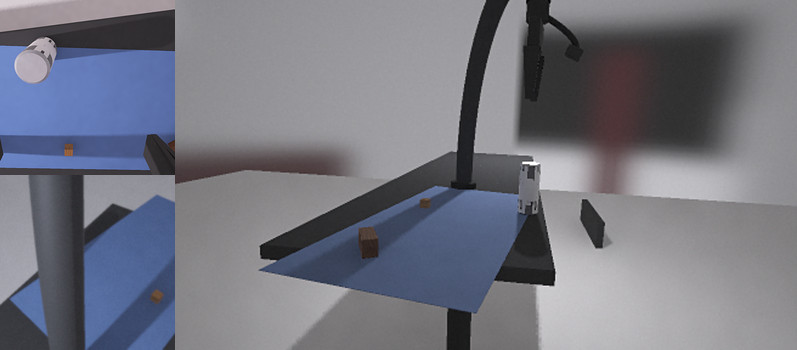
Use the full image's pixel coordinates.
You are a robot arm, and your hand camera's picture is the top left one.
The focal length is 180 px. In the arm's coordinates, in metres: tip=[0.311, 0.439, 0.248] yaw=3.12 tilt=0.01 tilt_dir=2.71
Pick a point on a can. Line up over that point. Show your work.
Can: pixel (36, 61)
Spot straight below the gripper: (72, 50)
Offset right in the image: about -0.053 m
Offset up in the image: about 0.013 m, ignoring height (the point only appears below the landing spot because of the viewpoint)
Image right, in the arm's axes = (cos(yaw), sin(yaw)) = (cos(3.12), sin(3.12)) = (-1.000, 0.022)
Image up, in the arm's axes = (-sin(yaw), cos(yaw)) = (-0.022, -1.000)
Move = offset right * image right + offset up * image up = -0.053 * (-1.000, 0.022) + 0.013 * (-0.022, -1.000) = (0.053, -0.014) m
Goal = tip + move = (0.311, 0.439) + (0.053, -0.014) = (0.364, 0.425) m
Length of the move = sqrt(0.053^2 + (-0.014)^2) = 0.055 m
Lined up already (within 0.02 m)? 0.055 >= 0.02, so no
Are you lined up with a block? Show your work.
Block: pixel (68, 149)
Spot straight below the gripper: (72, 50)
Offset right in the image: about -0.010 m
Offset up in the image: about -0.258 m
Image right, in the arm's axes = (cos(yaw), sin(yaw)) = (cos(3.12), sin(3.12)) = (-1.000, 0.022)
Image up, in the arm's axes = (-sin(yaw), cos(yaw)) = (-0.022, -1.000)
Move = offset right * image right + offset up * image up = -0.010 * (-1.000, 0.022) + (-0.258) * (-0.022, -1.000) = (0.016, 0.258) m
Goal = tip + move = (0.311, 0.439) + (0.016, 0.258) = (0.327, 0.697) m
Length of the move = sqrt(0.016^2 + 0.258^2) = 0.258 m
Lined up (within 0.02 m)? 0.258 >= 0.02, so no
